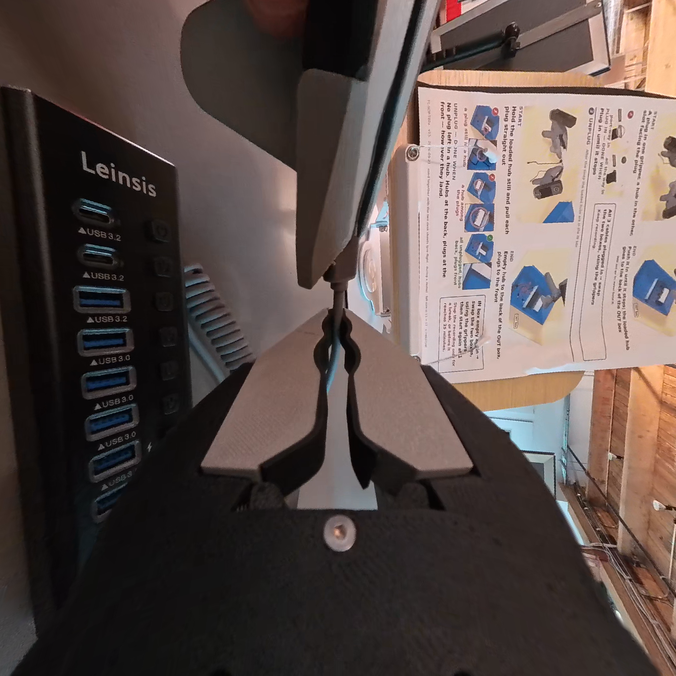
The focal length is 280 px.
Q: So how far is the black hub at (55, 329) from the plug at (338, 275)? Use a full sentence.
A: The straight-line distance between the black hub at (55, 329) and the plug at (338, 275) is 9.0 centimeters.
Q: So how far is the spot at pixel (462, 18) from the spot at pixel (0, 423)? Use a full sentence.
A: The straight-line distance between the spot at pixel (462, 18) and the spot at pixel (0, 423) is 100.2 centimeters.
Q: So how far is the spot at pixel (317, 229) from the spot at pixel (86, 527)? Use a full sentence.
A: The straight-line distance between the spot at pixel (317, 229) and the spot at pixel (86, 527) is 11.9 centimeters.
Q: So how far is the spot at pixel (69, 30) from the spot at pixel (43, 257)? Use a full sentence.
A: The straight-line distance between the spot at pixel (69, 30) and the spot at pixel (43, 257) is 9.4 centimeters.
